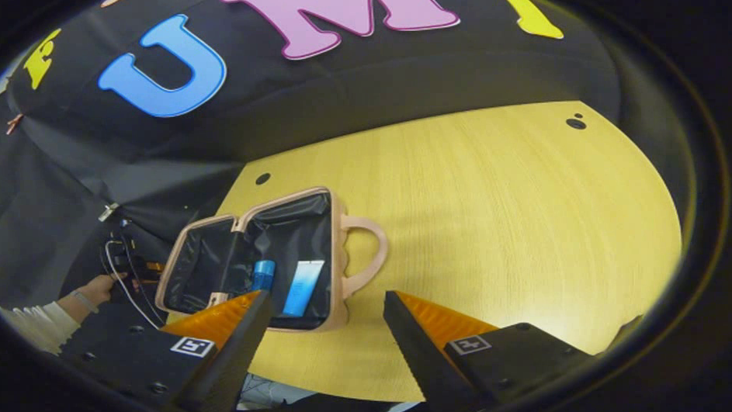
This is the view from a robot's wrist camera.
Given the spot at pixel x=488, y=153 and the loop handle at x=369, y=256, return the one farther from the camera. spot at pixel x=488, y=153
Where along the depth axis is the open pink soft-sided suitcase at x=284, y=233, counting from the camera (m)? 0.455
What margin of depth does the spot at pixel x=339, y=257 have over the spot at pixel x=406, y=326 (m)? 0.230
At what distance from the camera does the pale blue tube at x=303, y=288 appear (m)? 0.355
From the camera, how far is the round yellow wooden table at x=480, y=215 (m)? 0.346
Does the camera see the spot at pixel x=293, y=239 from a shorter distance than the spot at pixel x=274, y=372? Answer yes or no. No
Would the spot at pixel x=381, y=134 be more than 0.4 m from the camera in this shot? Answer yes or no. Yes
The spot at pixel x=164, y=178 — depth (m)? 0.521
